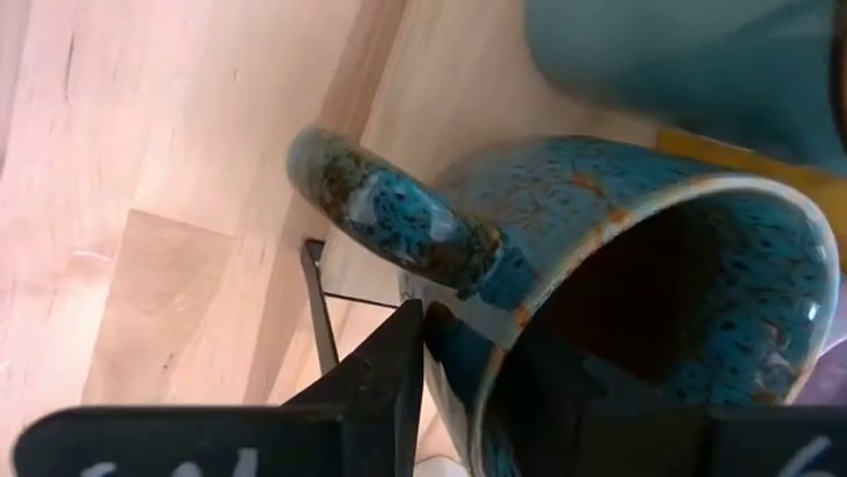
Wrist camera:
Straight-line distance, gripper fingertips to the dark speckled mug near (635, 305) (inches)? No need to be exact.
3 inches

